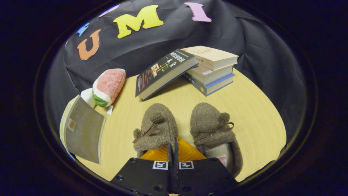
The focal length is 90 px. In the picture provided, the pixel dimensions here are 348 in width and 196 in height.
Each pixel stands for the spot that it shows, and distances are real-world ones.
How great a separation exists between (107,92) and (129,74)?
0.382m

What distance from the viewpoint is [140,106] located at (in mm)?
316

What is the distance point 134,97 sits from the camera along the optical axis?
1.201ft

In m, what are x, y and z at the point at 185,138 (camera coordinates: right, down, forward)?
(0.021, 0.108, 0.193)

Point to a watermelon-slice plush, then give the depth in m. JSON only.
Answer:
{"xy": [108, 87], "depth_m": 0.313}

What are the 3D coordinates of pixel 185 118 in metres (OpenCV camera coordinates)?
(0.024, 0.063, 0.240)

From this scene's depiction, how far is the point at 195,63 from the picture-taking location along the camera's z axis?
273 millimetres

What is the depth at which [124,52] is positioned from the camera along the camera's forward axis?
0.479 metres

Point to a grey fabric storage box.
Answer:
(82, 130)

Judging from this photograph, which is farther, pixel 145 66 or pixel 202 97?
pixel 145 66

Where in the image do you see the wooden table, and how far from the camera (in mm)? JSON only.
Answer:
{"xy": [244, 114], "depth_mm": 201}

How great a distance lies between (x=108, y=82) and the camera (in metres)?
0.322

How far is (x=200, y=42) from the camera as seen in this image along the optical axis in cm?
51.7

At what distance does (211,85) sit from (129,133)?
0.324m

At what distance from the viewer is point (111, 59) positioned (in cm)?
48.0

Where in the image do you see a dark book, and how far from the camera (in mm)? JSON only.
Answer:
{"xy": [163, 72], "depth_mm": 296}

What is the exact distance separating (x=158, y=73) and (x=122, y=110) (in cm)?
23.1

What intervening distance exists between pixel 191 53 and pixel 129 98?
1.178 ft

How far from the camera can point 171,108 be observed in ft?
0.928

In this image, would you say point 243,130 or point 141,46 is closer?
point 243,130
